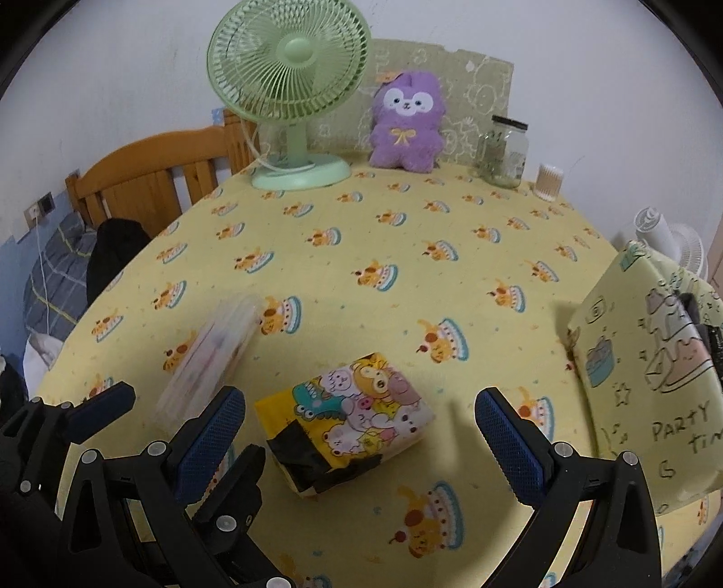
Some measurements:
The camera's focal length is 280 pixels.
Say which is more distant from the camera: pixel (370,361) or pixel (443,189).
pixel (443,189)

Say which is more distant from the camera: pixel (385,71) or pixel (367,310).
pixel (385,71)

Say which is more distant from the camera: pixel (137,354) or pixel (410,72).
pixel (410,72)

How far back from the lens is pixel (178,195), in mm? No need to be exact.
642

